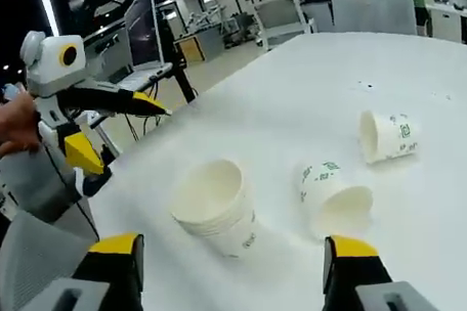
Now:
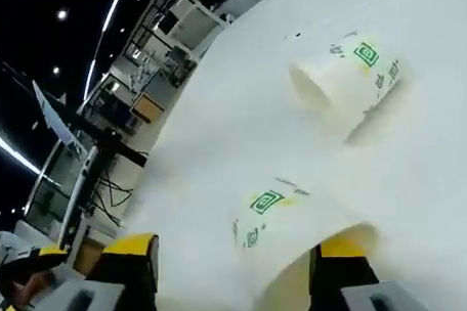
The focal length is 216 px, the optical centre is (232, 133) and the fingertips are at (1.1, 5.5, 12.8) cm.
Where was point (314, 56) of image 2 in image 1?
[381, 114]
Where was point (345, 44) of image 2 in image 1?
[398, 119]
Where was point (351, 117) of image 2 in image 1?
[381, 154]
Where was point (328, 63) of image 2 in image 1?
[385, 122]
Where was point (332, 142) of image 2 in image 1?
[359, 160]
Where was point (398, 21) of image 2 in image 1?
[433, 124]
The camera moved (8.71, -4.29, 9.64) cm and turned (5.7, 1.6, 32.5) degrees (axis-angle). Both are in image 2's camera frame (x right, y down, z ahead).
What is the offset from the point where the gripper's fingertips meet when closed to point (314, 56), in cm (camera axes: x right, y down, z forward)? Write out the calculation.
Same point in image 1: (381, 114)
Lens distortion: too large to triangulate
Depth by eye ≈ 14.6 cm
Right of the camera ≈ 6.2 cm
Down from the camera ≈ -5.8 cm
From the fingertips = (right, down, depth) − fingertips = (6.2, -5.8, 14.6) − (1.1, 5.5, 12.8) = (5.1, -11.3, 1.8) cm
Is that point where the fingertips would close? no
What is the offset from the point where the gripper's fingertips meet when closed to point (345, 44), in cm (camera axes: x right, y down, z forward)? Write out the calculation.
Same point in image 1: (398, 119)
Lens distortion: too large to triangulate
Depth by eye ≈ 13.6 cm
Right of the camera ≈ 8.5 cm
Down from the camera ≈ -6.7 cm
From the fingertips = (right, down, depth) − fingertips = (8.5, -6.7, 13.6) − (1.1, 5.5, 12.8) = (7.4, -12.2, 0.8) cm
Is that point where the fingertips would close? no
